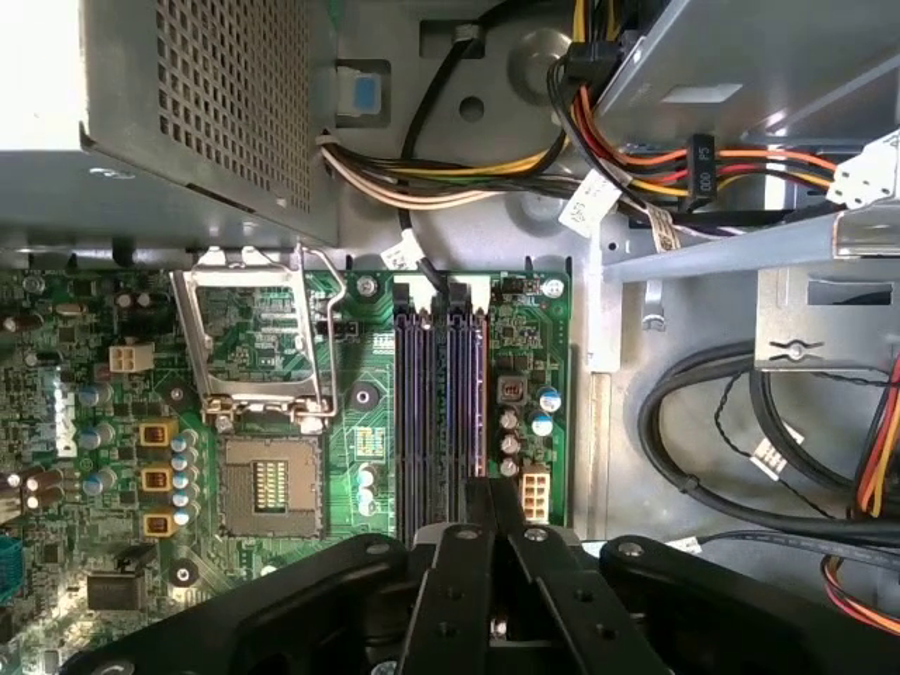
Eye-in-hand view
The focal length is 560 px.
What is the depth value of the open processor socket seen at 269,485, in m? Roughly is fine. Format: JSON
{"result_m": 0.22}
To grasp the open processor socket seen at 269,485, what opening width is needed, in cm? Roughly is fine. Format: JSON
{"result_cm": 4}
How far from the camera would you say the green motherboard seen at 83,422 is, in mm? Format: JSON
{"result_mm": 221}
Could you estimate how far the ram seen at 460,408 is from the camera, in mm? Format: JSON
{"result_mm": 213}
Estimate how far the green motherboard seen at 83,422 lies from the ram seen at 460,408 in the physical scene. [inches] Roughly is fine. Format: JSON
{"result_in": 6}
